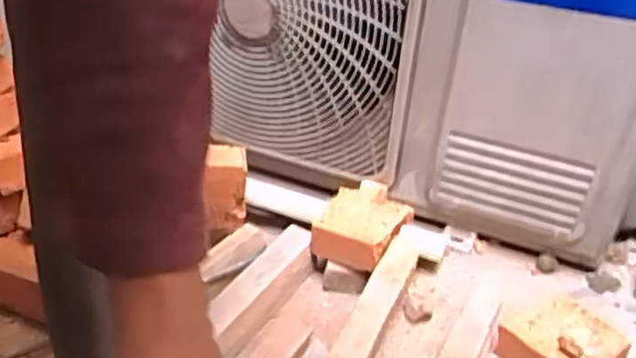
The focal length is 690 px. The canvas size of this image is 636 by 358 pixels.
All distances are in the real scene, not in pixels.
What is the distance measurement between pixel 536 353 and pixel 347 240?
245mm

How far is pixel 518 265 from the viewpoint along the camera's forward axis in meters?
0.96

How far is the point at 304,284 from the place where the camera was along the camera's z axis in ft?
2.91

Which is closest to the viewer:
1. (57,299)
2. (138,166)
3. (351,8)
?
(138,166)

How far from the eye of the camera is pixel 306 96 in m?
0.98

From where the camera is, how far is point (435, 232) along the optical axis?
96.9 cm

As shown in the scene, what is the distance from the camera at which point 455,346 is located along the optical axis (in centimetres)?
75.1

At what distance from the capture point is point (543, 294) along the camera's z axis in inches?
34.34

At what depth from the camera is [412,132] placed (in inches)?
36.56

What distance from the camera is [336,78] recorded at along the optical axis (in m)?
0.94

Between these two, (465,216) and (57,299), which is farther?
(465,216)

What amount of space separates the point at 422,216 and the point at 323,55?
0.27 meters

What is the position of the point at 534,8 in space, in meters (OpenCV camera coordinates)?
(0.227, -0.180, 0.793)

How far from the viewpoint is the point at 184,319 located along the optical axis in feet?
0.90

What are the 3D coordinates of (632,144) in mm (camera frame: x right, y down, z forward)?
(347, -36, 829)

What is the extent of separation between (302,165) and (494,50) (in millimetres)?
321

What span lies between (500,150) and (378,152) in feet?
0.52

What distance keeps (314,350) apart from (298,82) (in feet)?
1.27

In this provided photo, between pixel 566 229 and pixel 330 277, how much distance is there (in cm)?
29.8

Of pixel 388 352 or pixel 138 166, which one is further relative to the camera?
pixel 388 352

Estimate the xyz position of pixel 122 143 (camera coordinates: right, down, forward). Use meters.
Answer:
(-0.079, -0.014, 0.274)

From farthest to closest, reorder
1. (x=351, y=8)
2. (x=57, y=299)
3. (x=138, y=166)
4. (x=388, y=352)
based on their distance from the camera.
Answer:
(x=351, y=8), (x=388, y=352), (x=57, y=299), (x=138, y=166)

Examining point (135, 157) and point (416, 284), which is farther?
point (416, 284)
